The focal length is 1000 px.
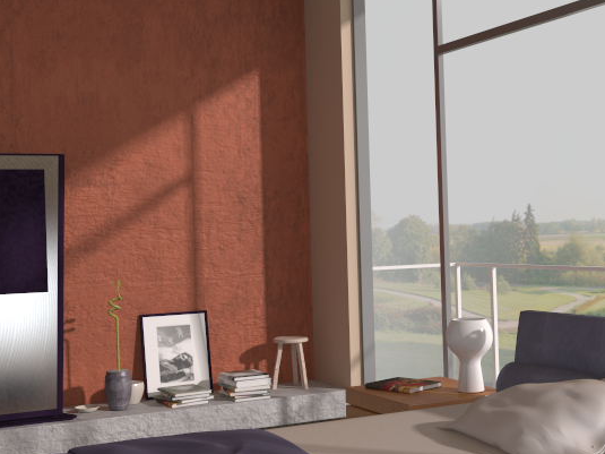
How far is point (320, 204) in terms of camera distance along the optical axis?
712cm

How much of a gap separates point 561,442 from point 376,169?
20754mm

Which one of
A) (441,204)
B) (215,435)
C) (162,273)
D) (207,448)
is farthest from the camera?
(162,273)

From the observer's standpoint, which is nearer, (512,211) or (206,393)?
(206,393)

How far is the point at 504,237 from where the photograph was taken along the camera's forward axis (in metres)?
23.1

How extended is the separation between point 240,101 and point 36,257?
6.06 ft

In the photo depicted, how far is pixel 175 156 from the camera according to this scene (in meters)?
6.88

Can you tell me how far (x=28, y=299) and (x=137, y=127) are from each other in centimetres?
140

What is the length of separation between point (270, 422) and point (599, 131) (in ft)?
58.5

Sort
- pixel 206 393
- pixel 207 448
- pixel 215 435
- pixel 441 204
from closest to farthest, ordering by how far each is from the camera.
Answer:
pixel 207 448 < pixel 215 435 < pixel 441 204 < pixel 206 393

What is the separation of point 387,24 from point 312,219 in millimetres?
17358

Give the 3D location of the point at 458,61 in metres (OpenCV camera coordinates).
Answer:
(3.68, -3.90, 23.36)

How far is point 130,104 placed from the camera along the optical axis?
6.75 m

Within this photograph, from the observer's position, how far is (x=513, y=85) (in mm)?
23029

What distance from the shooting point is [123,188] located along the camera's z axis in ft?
22.1

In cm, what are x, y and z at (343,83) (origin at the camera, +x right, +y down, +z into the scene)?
(28, -97, 676)

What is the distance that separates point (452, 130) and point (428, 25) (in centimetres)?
258

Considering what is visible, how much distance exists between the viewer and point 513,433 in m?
3.39

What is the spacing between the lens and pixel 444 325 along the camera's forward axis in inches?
233

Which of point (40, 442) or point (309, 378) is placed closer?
point (40, 442)

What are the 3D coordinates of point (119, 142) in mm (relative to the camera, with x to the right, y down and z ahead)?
(-1206, -563, 6722)

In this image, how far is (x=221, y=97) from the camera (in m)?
7.02

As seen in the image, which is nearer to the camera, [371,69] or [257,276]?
[257,276]
